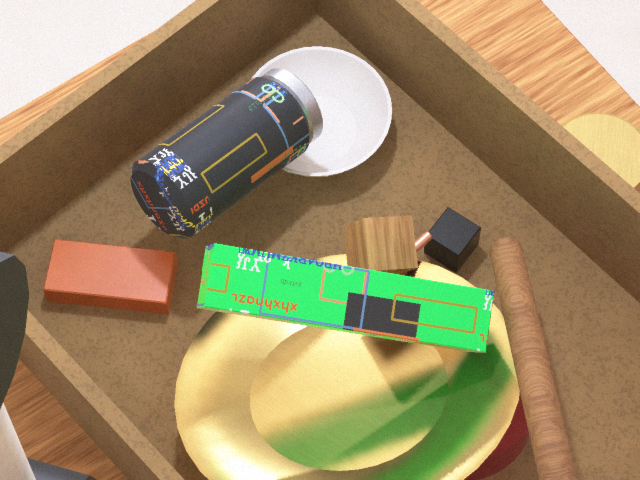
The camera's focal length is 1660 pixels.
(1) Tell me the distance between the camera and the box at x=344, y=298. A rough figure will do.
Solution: 1.2m
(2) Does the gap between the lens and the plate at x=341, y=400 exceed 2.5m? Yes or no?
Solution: no
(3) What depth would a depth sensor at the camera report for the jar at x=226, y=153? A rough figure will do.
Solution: 1.2m
